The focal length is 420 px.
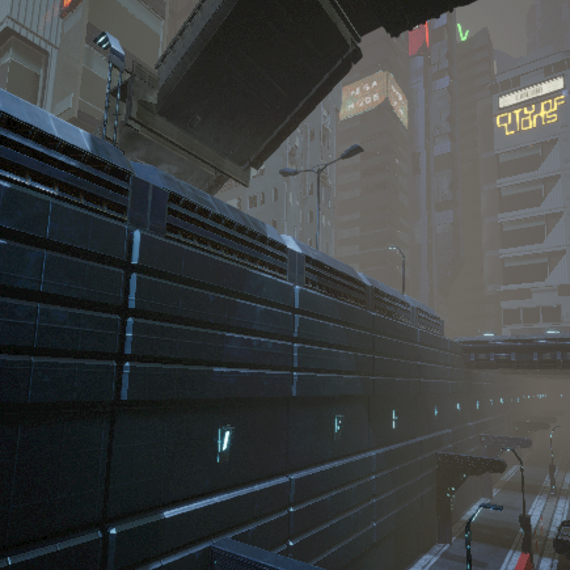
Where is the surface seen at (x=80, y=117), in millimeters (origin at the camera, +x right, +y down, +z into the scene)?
(-12438, -10072, 26818)

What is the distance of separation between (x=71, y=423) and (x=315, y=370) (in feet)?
27.1

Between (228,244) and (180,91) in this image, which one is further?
(180,91)

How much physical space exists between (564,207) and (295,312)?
2627 inches

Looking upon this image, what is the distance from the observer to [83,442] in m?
7.69

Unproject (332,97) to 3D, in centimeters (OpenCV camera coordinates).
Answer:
(536, -2079, 4913)

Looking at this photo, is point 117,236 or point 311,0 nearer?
point 117,236

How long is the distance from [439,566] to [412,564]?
1.31 meters

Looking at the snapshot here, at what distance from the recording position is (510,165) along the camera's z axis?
7081cm

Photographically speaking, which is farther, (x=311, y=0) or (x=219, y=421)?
(x=311, y=0)

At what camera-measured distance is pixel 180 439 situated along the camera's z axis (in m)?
9.45

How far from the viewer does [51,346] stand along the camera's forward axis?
24.0ft

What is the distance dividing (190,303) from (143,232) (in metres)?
1.91

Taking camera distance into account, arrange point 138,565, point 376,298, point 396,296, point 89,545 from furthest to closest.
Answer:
point 396,296, point 376,298, point 138,565, point 89,545

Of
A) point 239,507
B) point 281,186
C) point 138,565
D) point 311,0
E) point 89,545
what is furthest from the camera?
point 281,186

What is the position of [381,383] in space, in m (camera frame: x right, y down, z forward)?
(4.35, 4.46, 18.36)

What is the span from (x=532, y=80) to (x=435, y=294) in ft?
127

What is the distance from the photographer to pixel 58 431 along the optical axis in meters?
7.37

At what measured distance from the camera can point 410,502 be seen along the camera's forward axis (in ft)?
64.8

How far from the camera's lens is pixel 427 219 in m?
69.0

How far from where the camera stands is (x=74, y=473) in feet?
24.5

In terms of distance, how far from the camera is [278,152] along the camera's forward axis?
40007mm

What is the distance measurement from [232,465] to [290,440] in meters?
2.64
